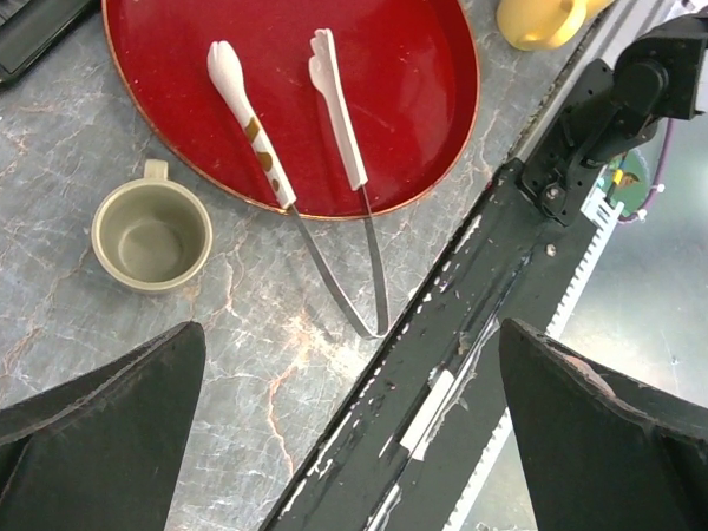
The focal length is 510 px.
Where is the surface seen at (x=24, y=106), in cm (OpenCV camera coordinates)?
(-21.6, -10.4, 33.2)

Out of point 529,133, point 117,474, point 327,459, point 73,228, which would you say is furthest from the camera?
point 529,133

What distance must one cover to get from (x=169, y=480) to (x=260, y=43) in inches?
14.25

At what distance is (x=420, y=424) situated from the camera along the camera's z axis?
1.294 ft

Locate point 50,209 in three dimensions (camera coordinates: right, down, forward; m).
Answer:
(-0.196, -0.036, 0.327)

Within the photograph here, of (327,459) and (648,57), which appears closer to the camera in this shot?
(327,459)

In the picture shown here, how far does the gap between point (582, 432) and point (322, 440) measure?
30.4cm

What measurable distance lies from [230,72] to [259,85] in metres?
0.050

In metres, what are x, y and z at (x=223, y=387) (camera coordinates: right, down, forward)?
(-0.089, 0.083, 0.348)

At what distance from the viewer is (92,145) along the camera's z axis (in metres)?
0.344

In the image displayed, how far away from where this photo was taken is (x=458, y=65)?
1.528ft

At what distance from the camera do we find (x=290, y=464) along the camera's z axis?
1.164 feet

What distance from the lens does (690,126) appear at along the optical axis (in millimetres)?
594

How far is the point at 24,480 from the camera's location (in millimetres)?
67

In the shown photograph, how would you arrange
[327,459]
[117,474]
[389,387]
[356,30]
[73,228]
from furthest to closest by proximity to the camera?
[356,30] > [389,387] > [327,459] > [73,228] > [117,474]

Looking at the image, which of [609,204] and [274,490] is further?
[609,204]

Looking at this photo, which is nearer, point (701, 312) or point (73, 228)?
point (73, 228)

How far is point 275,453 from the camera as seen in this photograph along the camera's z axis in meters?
0.352

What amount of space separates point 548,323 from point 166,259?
327 millimetres

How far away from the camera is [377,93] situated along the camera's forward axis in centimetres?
43.3

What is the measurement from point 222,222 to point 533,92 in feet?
1.116

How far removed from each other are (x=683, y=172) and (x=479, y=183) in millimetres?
285

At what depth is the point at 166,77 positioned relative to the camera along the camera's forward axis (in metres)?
0.367
